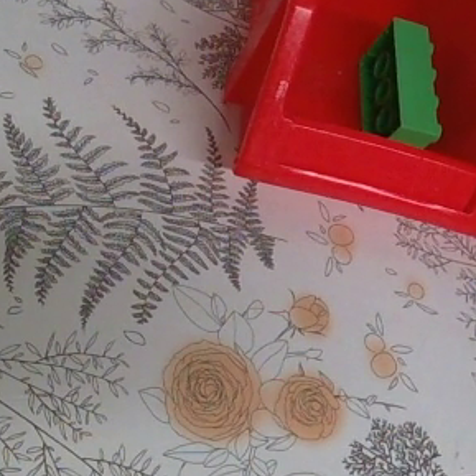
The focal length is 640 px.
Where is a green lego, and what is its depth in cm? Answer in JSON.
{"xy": [401, 101], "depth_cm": 28.4}
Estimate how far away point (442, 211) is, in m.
0.272
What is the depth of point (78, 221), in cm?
25.9
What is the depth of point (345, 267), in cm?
28.7
